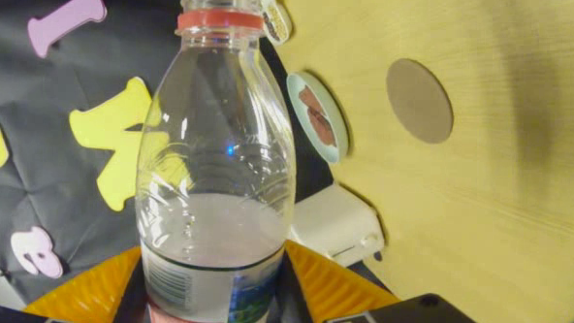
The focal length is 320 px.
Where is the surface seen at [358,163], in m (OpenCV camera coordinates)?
(0.156, 0.008, 0.682)

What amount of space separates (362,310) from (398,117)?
0.396 metres

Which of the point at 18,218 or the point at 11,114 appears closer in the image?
the point at 11,114

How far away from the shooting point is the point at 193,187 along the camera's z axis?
9.8 centimetres

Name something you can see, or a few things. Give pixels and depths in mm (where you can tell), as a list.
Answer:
- white box [341, 224]: 573 mm
- round brown coaster [419, 100]: 373 mm
- wooden desk [527, 146]
- bottle [215, 175]: 98 mm
- small dish [318, 115]

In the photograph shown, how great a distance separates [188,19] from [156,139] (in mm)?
48

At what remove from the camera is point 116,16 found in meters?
0.728

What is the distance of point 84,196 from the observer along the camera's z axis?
33.33 inches

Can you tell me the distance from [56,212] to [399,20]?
111.4 centimetres

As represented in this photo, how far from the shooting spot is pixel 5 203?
83.7 centimetres

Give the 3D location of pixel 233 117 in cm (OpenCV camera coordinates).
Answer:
(-1.6, -1.5, 9.6)

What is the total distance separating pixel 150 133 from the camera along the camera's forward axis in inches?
3.89

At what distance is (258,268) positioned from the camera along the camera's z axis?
111 millimetres

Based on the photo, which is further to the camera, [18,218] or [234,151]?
[18,218]

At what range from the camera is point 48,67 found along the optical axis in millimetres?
745

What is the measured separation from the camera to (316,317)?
0.091 m

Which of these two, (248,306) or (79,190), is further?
(79,190)

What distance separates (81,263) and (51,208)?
0.251 meters
